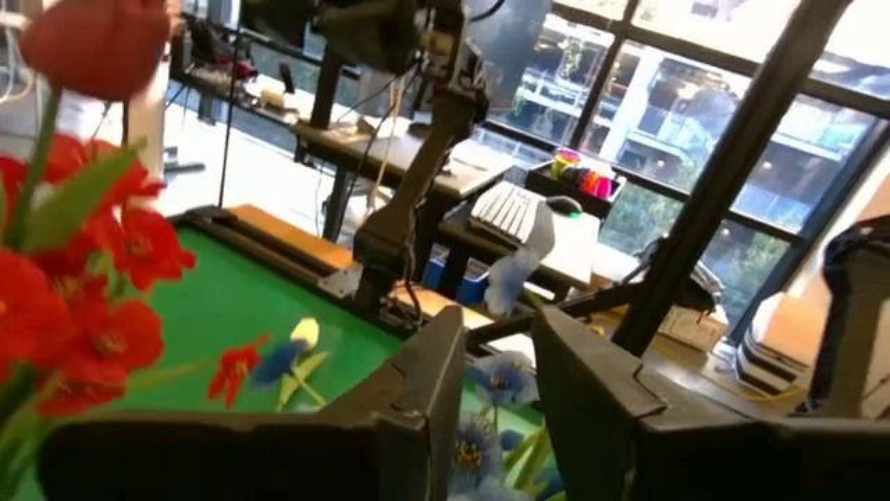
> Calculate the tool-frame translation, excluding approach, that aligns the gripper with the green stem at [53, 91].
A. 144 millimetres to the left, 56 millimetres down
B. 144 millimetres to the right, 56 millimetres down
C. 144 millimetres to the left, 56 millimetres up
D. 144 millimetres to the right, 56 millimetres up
C
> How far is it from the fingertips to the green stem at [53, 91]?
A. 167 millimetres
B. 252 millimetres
A
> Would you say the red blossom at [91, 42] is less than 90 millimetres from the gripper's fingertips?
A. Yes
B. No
B
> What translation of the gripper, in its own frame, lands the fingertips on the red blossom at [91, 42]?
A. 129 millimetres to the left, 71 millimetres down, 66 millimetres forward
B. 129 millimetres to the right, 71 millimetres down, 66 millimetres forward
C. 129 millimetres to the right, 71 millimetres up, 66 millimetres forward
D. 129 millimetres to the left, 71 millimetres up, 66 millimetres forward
D
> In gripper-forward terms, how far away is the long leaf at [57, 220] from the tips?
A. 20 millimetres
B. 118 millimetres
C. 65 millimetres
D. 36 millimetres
C
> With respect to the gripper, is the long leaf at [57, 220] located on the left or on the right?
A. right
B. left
B
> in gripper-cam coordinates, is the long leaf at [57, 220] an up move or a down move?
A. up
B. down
A
